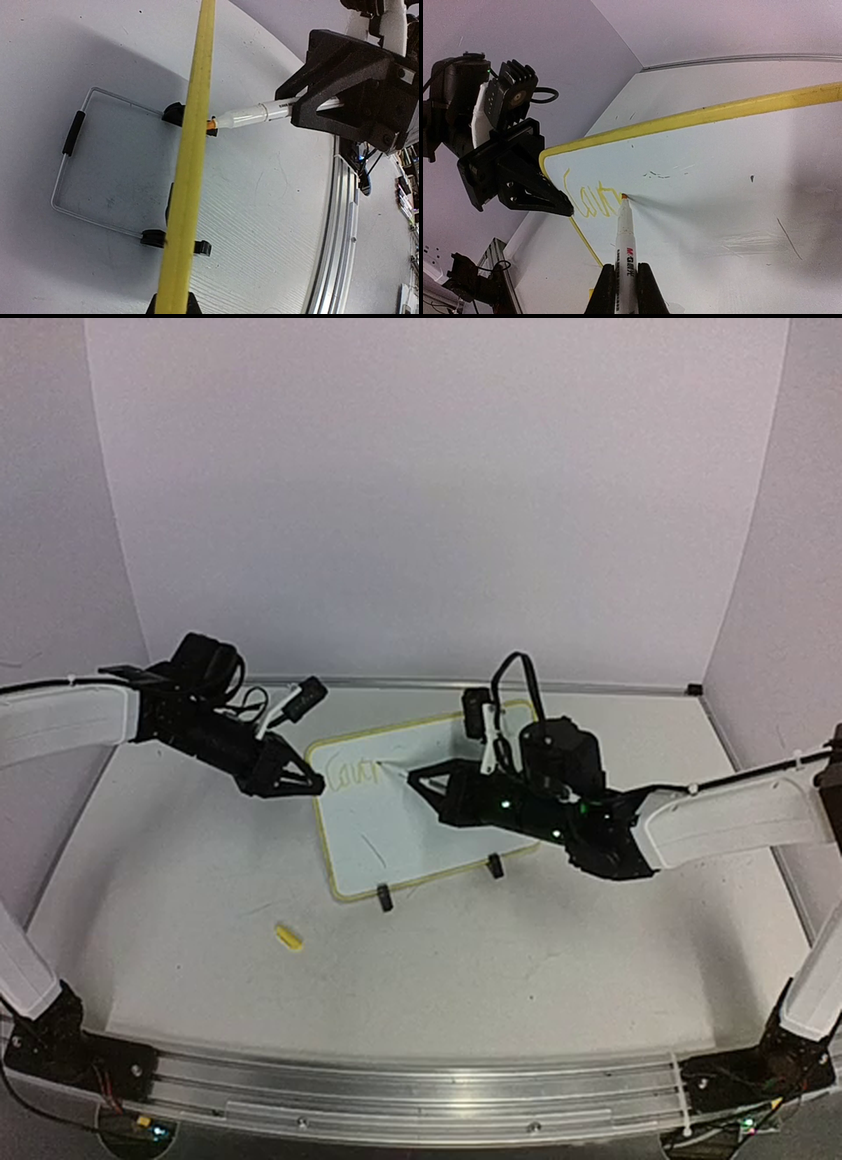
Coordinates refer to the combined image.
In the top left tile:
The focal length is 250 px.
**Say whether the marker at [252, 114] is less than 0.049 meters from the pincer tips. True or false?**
false

